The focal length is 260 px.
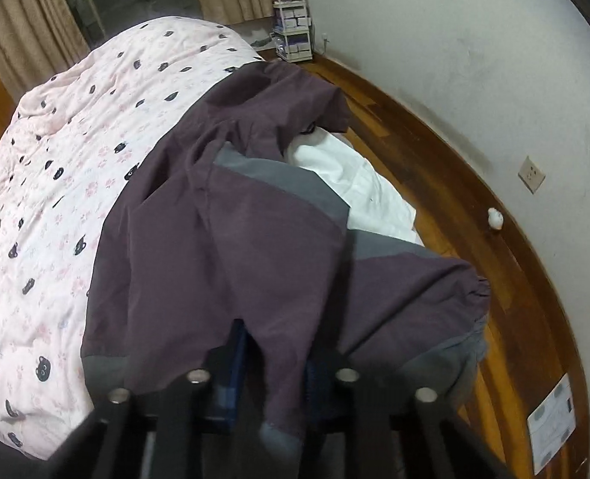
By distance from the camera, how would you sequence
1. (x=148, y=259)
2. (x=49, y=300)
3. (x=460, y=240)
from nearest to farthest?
(x=148, y=259) → (x=49, y=300) → (x=460, y=240)

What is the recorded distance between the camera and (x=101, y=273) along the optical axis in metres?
0.168

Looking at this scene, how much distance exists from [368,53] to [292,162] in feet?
4.222

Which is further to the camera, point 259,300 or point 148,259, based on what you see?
point 148,259

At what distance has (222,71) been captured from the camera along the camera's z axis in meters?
0.470

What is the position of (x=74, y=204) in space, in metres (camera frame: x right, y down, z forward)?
(-0.354, -0.066, 0.316)

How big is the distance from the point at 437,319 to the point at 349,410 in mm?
95

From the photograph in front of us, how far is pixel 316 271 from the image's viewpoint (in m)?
0.116

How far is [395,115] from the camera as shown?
1136 mm

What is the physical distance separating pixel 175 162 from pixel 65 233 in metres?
0.249

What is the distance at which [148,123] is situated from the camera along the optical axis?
401 millimetres

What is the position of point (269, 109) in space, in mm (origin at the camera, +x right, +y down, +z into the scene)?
(-23, -129, 239)

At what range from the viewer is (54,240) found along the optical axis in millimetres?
280

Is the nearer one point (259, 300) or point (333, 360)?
point (333, 360)

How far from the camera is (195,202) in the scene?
0.163 m

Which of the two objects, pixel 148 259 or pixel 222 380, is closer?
pixel 222 380

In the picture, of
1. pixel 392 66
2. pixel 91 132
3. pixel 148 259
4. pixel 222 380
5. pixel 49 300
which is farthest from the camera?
pixel 392 66

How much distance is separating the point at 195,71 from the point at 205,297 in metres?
0.596

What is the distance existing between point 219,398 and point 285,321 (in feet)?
0.140

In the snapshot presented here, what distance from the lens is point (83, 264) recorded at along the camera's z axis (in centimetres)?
24.6

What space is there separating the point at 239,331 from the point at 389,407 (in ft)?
0.221

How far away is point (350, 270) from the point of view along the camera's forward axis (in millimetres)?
149

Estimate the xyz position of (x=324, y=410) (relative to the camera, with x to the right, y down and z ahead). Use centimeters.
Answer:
(0.9, 4.8, 6.4)
